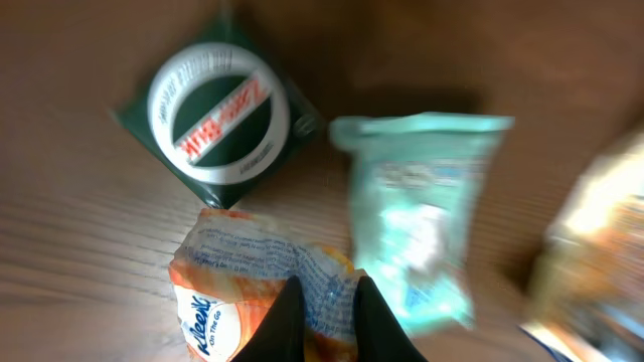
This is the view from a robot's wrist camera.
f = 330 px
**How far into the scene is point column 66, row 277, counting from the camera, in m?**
Close to 0.163 meters.

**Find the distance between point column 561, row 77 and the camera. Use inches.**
The depth is 6.9 inches.

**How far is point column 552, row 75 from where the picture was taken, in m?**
I'd estimate 0.175 meters.

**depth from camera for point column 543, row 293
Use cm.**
Depth: 20.9 centimeters.

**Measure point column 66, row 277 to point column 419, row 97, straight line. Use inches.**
Approximately 7.9 inches.

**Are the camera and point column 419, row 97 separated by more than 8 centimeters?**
Yes

